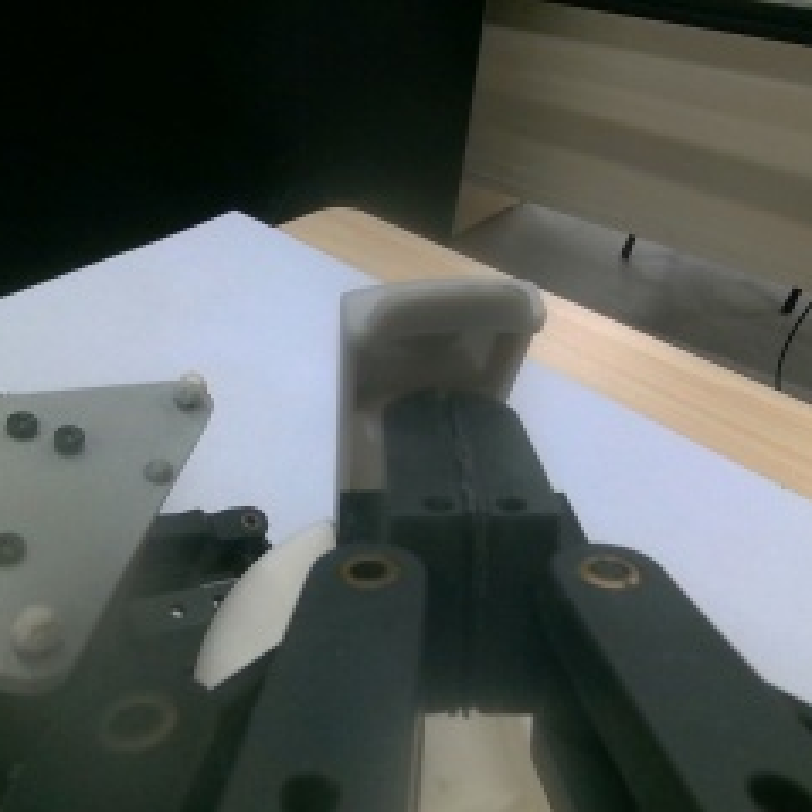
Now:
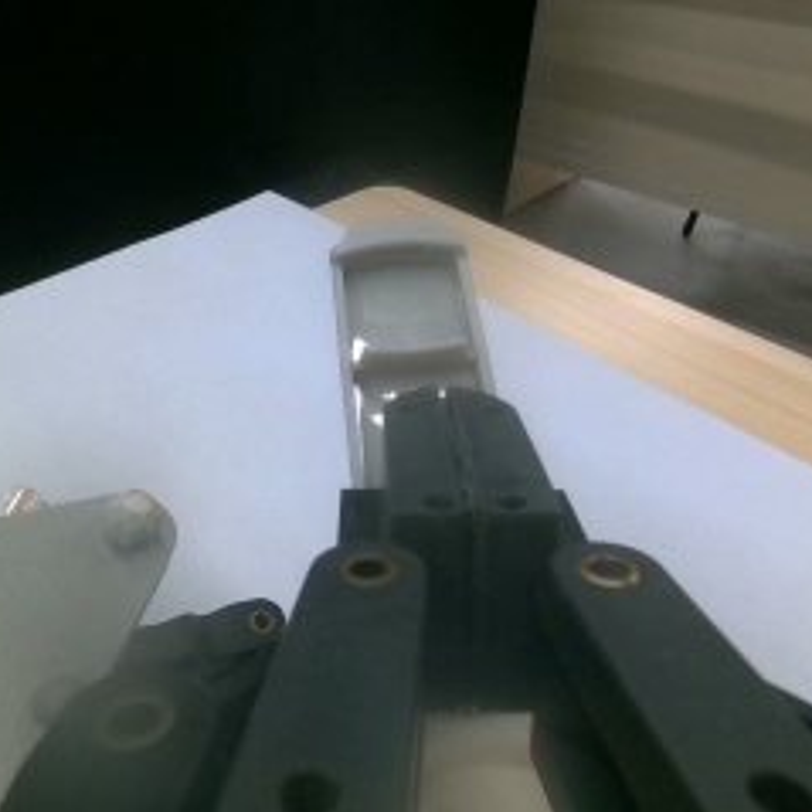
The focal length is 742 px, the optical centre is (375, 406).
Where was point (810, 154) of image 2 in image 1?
[731, 184]
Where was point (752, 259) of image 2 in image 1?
[684, 281]
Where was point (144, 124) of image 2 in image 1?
[113, 145]
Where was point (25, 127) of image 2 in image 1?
[1, 147]
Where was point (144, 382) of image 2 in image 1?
[130, 375]
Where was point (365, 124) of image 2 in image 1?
[320, 149]
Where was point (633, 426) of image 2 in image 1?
[551, 411]
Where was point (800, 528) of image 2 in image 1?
[681, 489]
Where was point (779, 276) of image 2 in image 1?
[709, 297]
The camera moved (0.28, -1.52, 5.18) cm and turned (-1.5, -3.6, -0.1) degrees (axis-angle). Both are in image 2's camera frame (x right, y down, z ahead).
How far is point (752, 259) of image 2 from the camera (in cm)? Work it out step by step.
Match in image 1: (684, 281)
Lens distortion: small
Corrected for the turn = (684, 281) rotated by (1.5, 3.6, 0.1) degrees = (742, 258)
Disparity in x = 742 - 752 = -10 px
Pixels from centre = 742 - 375 = 367 px
Depth = (focal length · move right - pixels from centre · move ahead) / disparity = (742 · 0.28 - 367 · 5.18) / (-10) = (207.76 - 1901.06) / (-10) = -1693.3 / (-10) = 169.3 cm
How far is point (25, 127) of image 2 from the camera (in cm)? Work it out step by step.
Match in image 1: (1, 147)
Lens distortion: small
Corrected for the turn = (1, 147) rotated by (1.5, 3.6, 0.1) degrees = (55, 132)
Disparity in x = 55 - 25 = 30 px
Pixels from centre = 55 - 375 = -320 px
Depth = (focal length · move right - pixels from centre · move ahead) / disparity = (742 · 0.28 - (-320) · 5.18) / 30 = (207.76 - (-1657.6)) / 30 = 1865.36 / 30 = 62.2 cm
